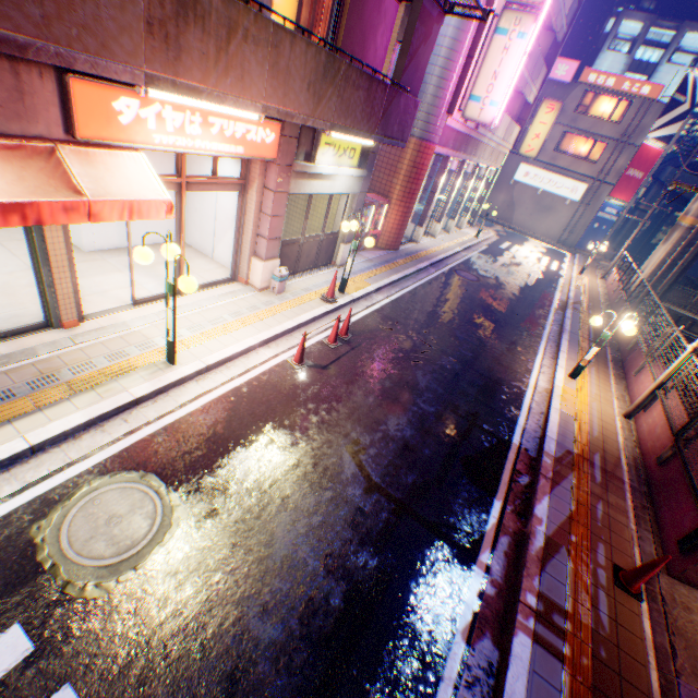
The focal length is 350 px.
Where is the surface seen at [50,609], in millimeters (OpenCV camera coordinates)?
(-3023, 2636, 3537)

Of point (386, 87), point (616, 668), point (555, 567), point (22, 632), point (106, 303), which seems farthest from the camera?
point (386, 87)

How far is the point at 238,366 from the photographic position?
7.22 meters

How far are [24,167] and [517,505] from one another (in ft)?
29.4

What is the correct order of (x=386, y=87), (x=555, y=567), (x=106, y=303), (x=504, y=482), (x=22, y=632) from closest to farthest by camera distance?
(x=22, y=632) < (x=555, y=567) < (x=504, y=482) < (x=106, y=303) < (x=386, y=87)

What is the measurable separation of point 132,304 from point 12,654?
236 inches

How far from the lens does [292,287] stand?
10438 millimetres

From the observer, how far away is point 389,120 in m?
9.09

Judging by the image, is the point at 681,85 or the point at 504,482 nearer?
the point at 504,482

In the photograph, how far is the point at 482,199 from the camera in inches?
1046

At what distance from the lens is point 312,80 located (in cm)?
637

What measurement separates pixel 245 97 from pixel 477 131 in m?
15.5

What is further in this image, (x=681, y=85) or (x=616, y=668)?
(x=681, y=85)

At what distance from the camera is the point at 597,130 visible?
2933 centimetres

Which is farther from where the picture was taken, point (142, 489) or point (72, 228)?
point (72, 228)

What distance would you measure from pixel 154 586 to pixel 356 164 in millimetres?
10740

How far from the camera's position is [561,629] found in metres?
4.54

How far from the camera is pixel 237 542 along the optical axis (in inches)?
178

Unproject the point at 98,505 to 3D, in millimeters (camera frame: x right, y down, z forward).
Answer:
(-3174, 1985, 4426)

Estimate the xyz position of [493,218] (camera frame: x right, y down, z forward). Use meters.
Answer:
(14.71, -13.27, 35.53)

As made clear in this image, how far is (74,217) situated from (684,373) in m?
12.1

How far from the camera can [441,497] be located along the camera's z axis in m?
5.97

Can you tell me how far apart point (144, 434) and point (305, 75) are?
6.68m
